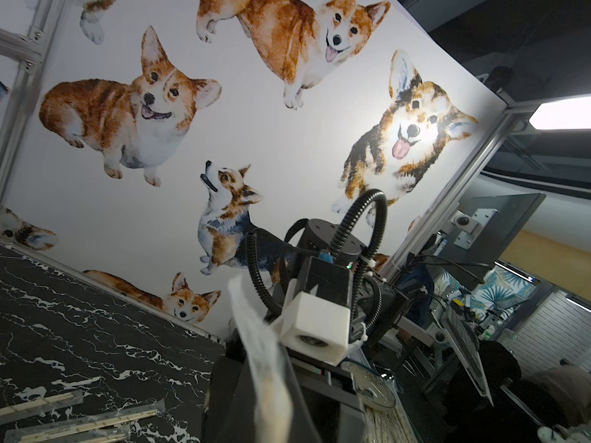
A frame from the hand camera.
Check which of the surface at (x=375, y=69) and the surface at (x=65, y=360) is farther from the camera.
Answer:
surface at (x=375, y=69)
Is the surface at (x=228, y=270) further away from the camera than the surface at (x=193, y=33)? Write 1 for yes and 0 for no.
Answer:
1
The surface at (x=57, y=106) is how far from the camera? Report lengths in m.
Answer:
0.528
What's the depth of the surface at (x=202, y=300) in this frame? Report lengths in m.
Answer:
0.729
